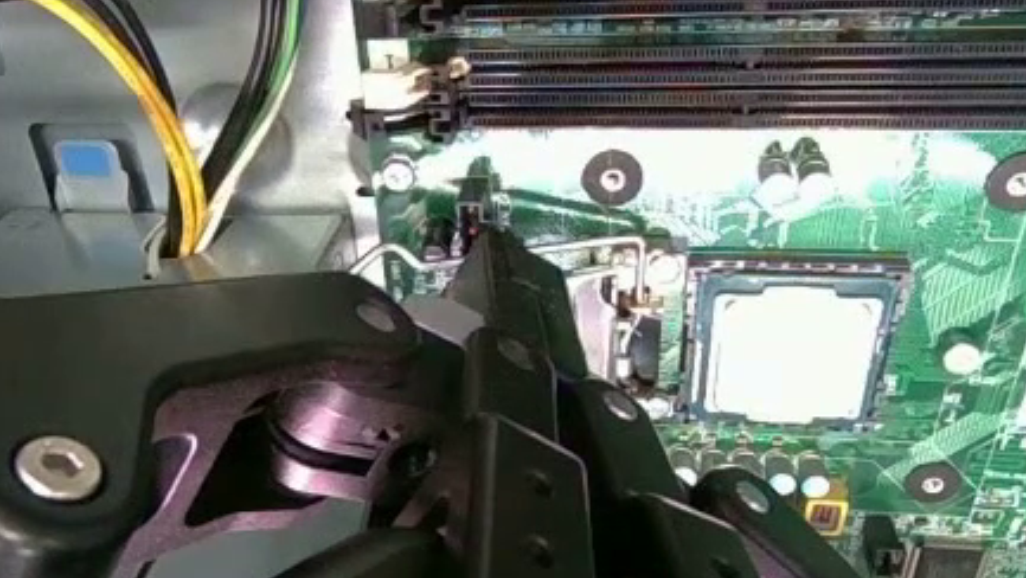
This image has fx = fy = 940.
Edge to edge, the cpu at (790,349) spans 39 millimetres.
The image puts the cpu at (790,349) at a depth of 196 millimetres.
